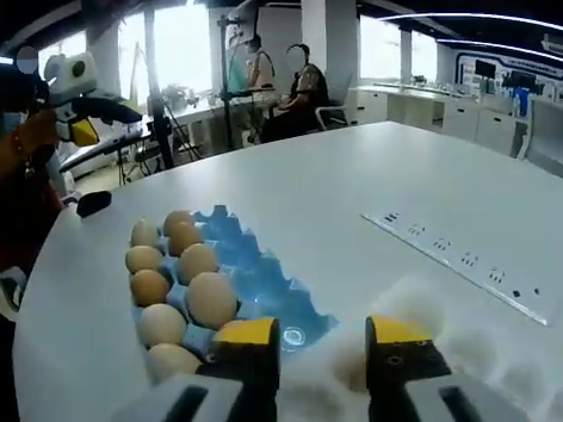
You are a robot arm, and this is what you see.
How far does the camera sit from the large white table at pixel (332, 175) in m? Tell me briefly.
The camera is 0.467 m from the large white table at pixel (332, 175).
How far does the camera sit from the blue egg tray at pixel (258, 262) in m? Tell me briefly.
The camera is 0.235 m from the blue egg tray at pixel (258, 262).
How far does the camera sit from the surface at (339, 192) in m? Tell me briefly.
The camera is 0.403 m from the surface at (339, 192).
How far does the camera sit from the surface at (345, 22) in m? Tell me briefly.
The camera is 3.268 m from the surface at (345, 22).
